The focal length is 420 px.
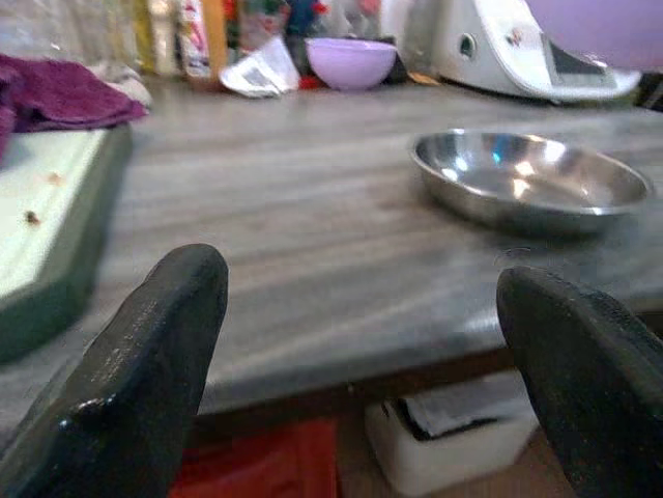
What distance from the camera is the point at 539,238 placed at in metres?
0.25

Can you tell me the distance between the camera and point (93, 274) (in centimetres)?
19.4

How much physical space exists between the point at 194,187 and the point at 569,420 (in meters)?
0.27

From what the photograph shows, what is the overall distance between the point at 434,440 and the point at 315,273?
2.046ft

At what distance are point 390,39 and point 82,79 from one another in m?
0.50

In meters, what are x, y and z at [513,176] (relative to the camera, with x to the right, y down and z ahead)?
(0.136, -0.053, 0.318)

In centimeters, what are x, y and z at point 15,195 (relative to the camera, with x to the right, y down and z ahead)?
(-16.5, -2.7, 21.5)

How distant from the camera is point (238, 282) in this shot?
20.0 cm

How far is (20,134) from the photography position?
11.91 inches

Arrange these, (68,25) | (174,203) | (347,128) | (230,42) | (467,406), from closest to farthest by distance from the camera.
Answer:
(174,203) < (347,128) < (68,25) < (230,42) < (467,406)

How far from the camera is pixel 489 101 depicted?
63.8cm

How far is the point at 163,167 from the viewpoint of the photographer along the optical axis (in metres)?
0.32

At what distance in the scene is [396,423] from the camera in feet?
2.42

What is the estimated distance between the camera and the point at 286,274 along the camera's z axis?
0.682ft

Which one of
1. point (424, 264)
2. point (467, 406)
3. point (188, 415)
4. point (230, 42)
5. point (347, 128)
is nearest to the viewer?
point (188, 415)

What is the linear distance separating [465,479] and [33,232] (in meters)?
0.94

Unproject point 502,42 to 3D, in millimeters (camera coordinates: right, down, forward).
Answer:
(246, -300, 610)

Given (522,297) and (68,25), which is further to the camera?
(68,25)

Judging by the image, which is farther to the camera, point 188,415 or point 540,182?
point 540,182

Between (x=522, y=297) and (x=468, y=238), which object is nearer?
(x=522, y=297)

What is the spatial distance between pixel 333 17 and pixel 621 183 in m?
0.58

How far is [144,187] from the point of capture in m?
0.29

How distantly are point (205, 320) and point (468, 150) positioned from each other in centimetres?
29.1
